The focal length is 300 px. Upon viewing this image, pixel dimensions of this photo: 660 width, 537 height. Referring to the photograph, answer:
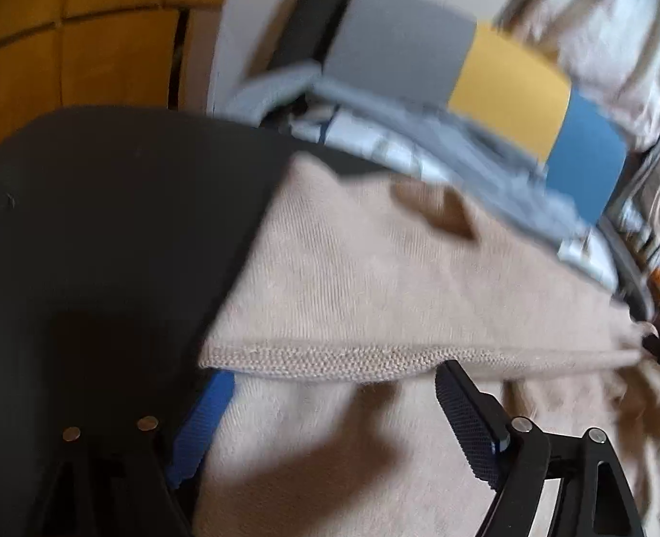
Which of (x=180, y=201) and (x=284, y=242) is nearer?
(x=284, y=242)

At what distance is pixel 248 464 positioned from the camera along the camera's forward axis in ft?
0.301

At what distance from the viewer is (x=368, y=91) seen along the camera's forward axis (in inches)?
29.69

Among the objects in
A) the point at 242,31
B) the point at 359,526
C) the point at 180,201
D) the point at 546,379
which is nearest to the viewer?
the point at 359,526

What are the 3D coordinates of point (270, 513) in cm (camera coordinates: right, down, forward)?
(-2.2, 9.1, 8.0)

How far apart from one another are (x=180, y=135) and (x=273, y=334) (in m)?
0.269

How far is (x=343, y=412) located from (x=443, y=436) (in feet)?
0.164

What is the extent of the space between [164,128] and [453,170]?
0.605 meters

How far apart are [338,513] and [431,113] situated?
2.981 ft

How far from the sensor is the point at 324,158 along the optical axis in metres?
0.316

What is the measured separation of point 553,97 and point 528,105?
0.404 feet

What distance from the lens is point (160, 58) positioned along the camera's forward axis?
0.592 metres

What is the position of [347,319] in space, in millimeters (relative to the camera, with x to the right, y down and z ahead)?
(8, 23, 130)

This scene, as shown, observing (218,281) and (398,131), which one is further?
(398,131)

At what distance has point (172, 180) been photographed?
0.215m

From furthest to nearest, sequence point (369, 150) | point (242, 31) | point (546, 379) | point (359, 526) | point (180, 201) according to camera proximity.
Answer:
point (242, 31)
point (369, 150)
point (180, 201)
point (546, 379)
point (359, 526)

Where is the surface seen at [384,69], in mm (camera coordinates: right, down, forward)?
(157, -587, 715)

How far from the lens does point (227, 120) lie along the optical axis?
0.325 m

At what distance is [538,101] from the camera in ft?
2.143

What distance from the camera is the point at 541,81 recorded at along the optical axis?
0.628 meters

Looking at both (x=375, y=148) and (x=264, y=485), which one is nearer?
(x=264, y=485)

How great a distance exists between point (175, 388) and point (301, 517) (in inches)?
3.12

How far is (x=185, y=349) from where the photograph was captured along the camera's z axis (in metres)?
0.130
